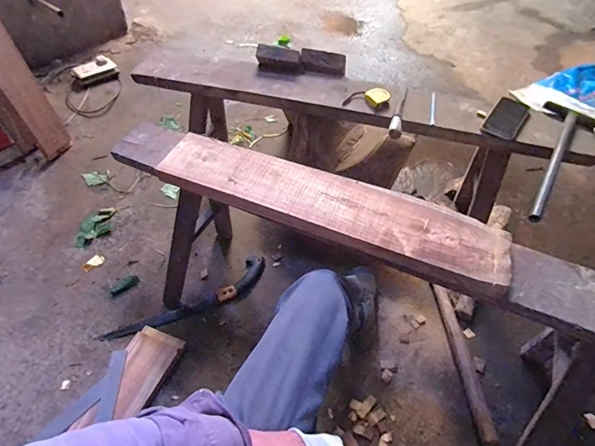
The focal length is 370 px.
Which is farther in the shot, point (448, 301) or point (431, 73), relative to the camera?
point (431, 73)

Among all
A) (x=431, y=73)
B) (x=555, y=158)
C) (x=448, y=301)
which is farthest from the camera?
(x=431, y=73)

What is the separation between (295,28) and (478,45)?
109.6 cm

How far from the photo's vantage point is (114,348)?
1014 millimetres

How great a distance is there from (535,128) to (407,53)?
146.1 centimetres

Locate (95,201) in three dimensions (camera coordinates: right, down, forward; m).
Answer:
(-0.736, -0.078, 1.315)

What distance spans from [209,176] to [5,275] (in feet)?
2.948

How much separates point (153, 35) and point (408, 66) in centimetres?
146.5

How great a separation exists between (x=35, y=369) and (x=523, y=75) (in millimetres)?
2453

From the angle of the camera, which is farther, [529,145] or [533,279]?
[529,145]

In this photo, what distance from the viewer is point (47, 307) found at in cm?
108.2

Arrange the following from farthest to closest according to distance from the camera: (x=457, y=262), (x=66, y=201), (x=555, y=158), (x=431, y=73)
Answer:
(x=431, y=73) > (x=66, y=201) > (x=555, y=158) > (x=457, y=262)

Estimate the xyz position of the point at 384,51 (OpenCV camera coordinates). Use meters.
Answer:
(0.493, -0.987, 2.210)

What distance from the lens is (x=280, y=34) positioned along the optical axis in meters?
2.361

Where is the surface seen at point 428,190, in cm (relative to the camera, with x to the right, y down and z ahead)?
(51.0, -12.8, 149.8)

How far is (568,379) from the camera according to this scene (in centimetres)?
70.3

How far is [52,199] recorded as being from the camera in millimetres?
1330

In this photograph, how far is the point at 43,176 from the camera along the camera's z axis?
1388 millimetres

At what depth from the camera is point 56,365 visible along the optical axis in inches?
38.53

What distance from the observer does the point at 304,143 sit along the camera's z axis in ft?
3.687

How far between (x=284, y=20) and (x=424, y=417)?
7.982ft

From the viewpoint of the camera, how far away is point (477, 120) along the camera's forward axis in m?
0.962
